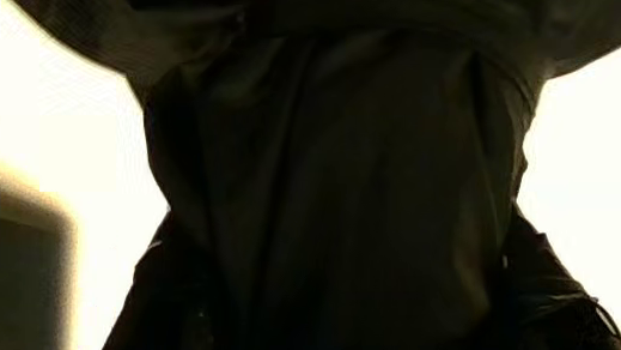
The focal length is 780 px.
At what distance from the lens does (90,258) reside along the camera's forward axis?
0.382 metres

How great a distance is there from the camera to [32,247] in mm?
386

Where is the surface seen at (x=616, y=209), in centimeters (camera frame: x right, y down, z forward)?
(15.1, 1.8, 39.0)

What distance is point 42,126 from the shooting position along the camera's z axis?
0.363 metres

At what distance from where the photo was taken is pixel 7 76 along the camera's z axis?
1.178ft

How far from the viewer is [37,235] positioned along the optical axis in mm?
384

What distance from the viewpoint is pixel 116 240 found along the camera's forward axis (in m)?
0.375

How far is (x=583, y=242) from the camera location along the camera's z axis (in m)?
0.399

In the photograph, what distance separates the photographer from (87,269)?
0.384 meters

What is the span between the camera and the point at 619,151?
379 mm

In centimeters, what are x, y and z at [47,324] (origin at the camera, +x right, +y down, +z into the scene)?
(-14.0, 7.9, 40.2)
